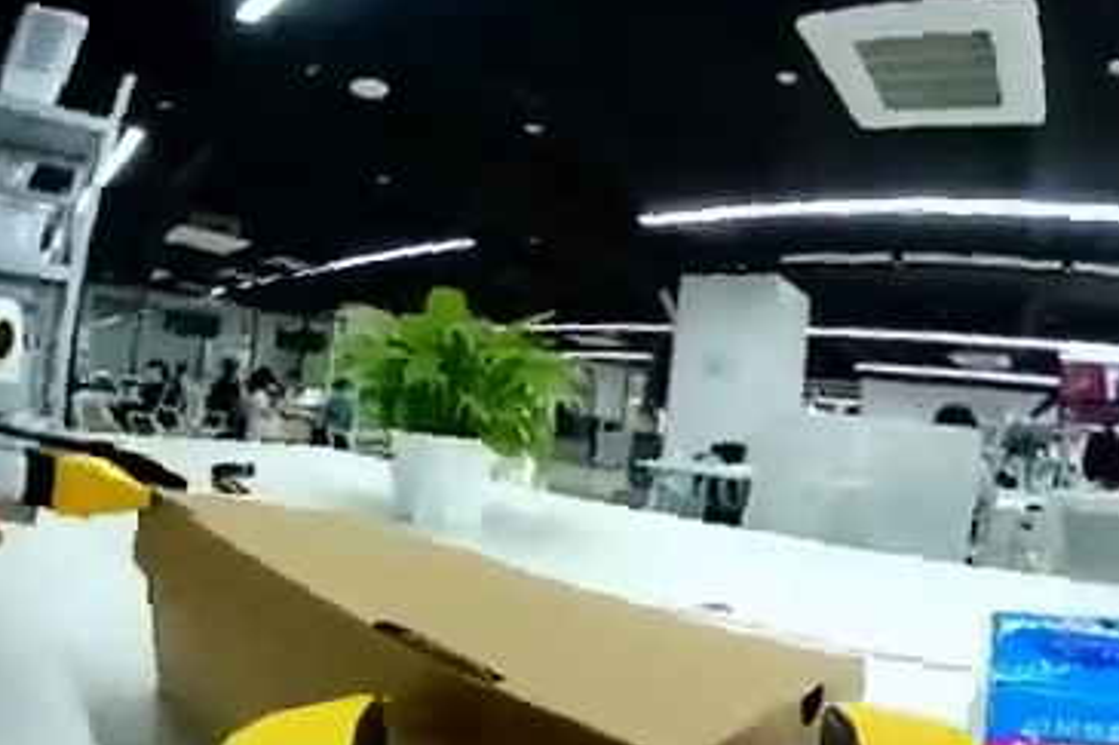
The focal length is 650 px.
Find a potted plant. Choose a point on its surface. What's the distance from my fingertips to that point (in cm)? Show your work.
Where the fingertips would meet: pixel (637, 682), depth ~ 12.8 cm
Potted plant: pixel (446, 406), depth ~ 86.7 cm
Forward = object depth - fingertip depth = 86.7 - 12.8 = 73.9 cm
Right of the fingertips ~ -19.9 cm
Down from the fingertips ~ -7.3 cm
Distance = sqrt(forward**2 + right**2 + down**2) = sqrt(73.9**2 + (-19.9)**2 + (-7.3)**2) = 76.9 cm
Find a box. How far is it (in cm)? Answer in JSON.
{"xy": [473, 728], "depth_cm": 11.8}
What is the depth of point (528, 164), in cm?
401.9
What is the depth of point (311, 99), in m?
3.266
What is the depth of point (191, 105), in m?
3.206
